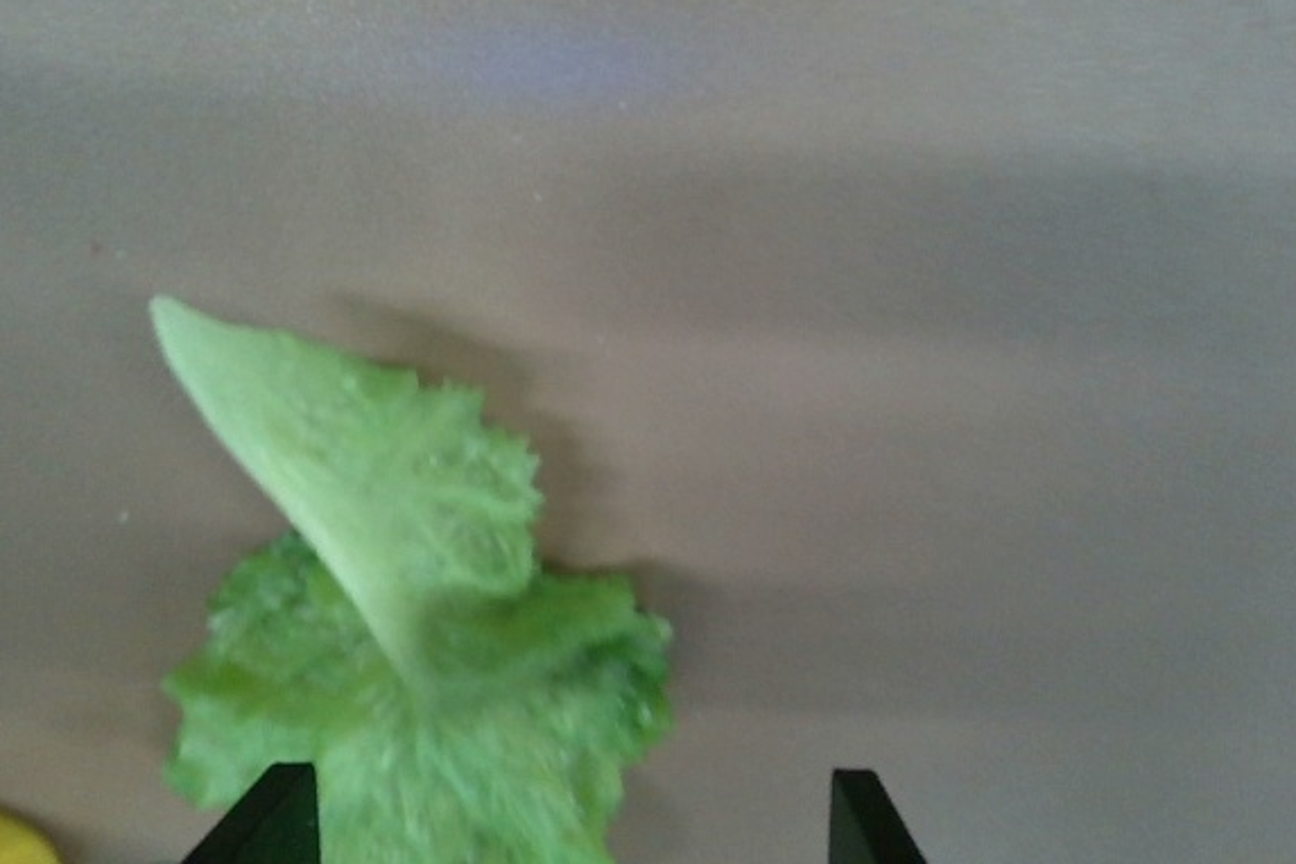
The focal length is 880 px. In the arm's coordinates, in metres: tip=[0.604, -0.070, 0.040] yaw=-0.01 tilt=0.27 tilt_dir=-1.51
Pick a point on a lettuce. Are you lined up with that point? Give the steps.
Lettuce: at (469, 693)
Where the gripper would land: (585, 676)
Offset right in the picture ≈ -0.024 m
Offset up in the picture ≈ 0.004 m
Picture right, in the arm's axes = (cos(yaw), sin(yaw)) = (cos(-0.01), sin(-0.01)) = (1.000, -0.010)
Picture up, in the arm's axes = (-sin(yaw), cos(yaw)) = (0.010, 1.000)
Move = offset right × picture right + offset up × picture up = -0.024 × (1.000, -0.010) + 0.004 × (0.010, 1.000) = (-0.024, 0.004) m
New position = tip + move = (0.604, -0.070) + (-0.024, 0.004) = (0.580, -0.066) m
Length of the move = √((-0.024)² + 0.004²) = 0.024 m
Lined up (within 0.02 m)? 0.024 ≥ 0.02, so no
